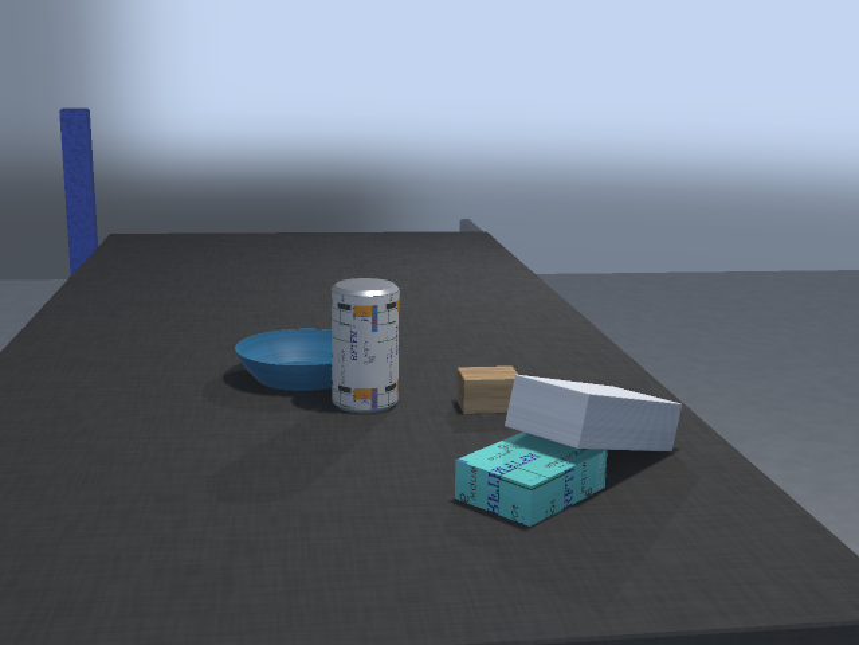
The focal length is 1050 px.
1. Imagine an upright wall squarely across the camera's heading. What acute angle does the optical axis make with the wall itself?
76°
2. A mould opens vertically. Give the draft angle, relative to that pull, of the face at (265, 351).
36°
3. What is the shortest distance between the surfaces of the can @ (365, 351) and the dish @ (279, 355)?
0.6cm
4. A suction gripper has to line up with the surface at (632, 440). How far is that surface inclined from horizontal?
90°
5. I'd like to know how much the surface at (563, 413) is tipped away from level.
73°
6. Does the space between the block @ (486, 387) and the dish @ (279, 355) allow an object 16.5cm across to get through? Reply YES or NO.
NO
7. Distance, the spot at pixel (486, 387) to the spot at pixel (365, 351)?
12.3cm
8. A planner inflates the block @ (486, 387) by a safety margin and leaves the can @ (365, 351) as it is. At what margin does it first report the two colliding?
6.0cm
